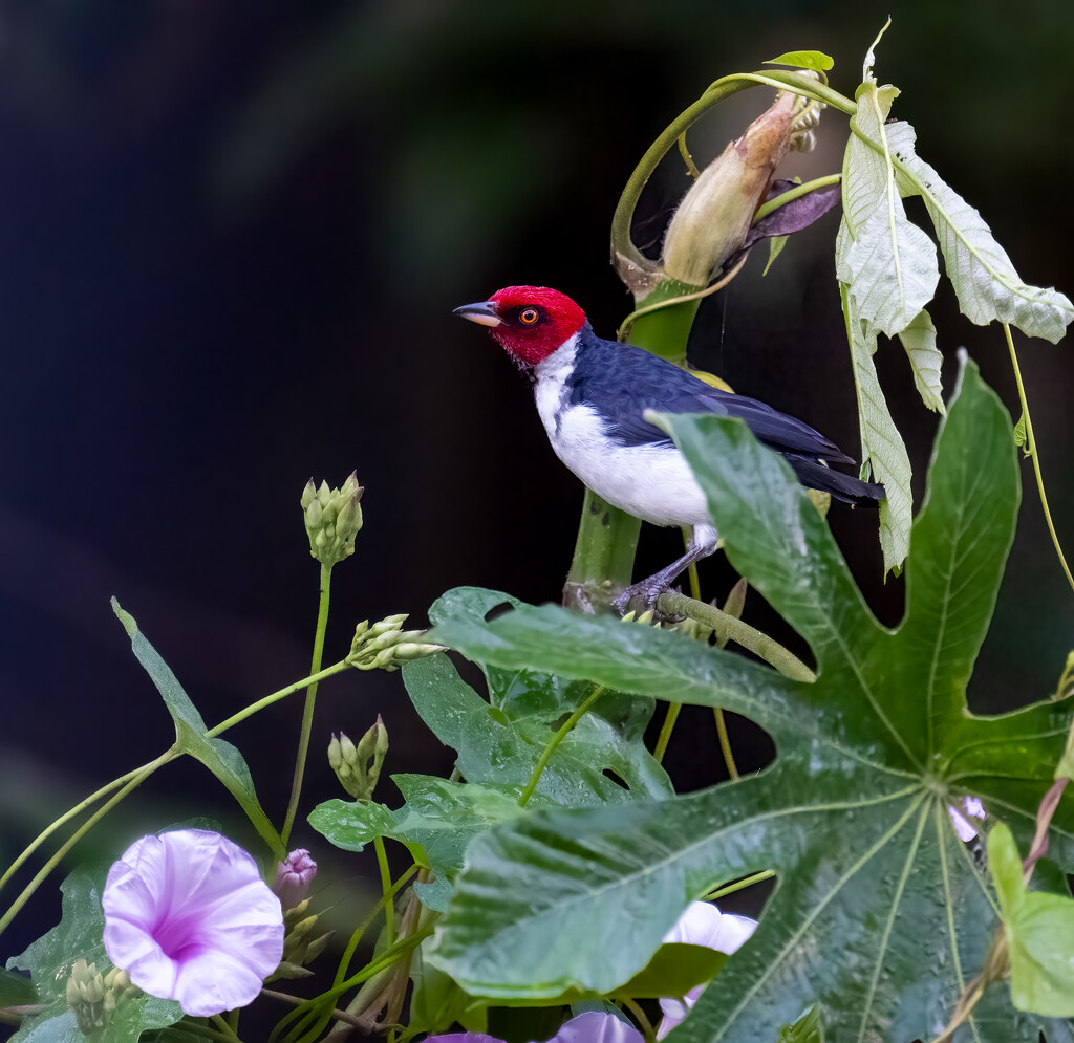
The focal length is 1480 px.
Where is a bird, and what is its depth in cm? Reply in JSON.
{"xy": [621, 432], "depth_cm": 54.0}
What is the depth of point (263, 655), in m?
0.56
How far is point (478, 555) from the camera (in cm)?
59.1
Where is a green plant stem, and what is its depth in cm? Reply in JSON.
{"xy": [309, 705], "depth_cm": 45.8}
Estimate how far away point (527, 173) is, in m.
0.58
